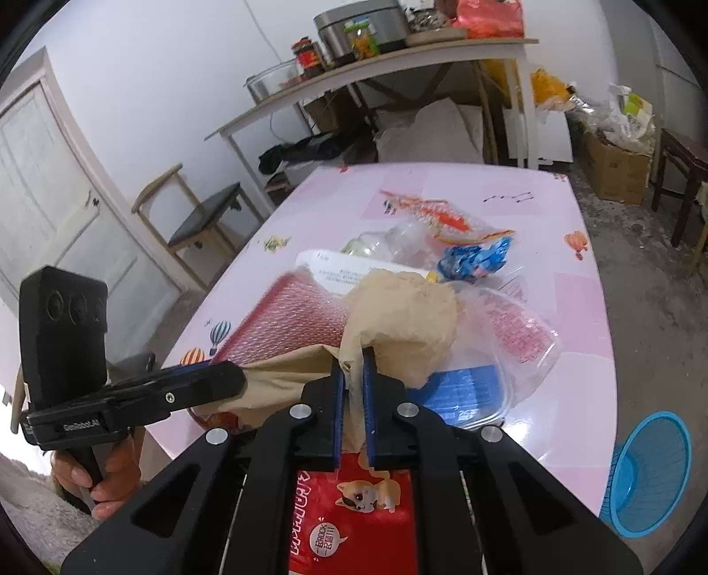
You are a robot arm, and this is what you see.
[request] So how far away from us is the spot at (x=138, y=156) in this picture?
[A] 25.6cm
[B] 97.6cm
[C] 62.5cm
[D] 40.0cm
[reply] B
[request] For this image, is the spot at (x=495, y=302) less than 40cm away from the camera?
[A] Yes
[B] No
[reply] A
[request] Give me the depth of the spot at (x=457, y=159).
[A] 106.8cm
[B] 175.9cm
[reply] A
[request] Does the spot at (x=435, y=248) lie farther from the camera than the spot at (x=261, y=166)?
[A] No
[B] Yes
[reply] A
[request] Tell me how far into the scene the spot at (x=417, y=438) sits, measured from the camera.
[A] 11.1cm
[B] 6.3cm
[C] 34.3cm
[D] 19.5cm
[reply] B
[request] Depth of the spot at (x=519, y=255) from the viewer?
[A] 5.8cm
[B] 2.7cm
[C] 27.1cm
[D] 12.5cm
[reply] C
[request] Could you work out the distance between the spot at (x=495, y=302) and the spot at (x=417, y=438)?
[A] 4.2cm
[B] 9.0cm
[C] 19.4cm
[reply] C
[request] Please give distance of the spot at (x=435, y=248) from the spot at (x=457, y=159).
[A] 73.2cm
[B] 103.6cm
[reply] B
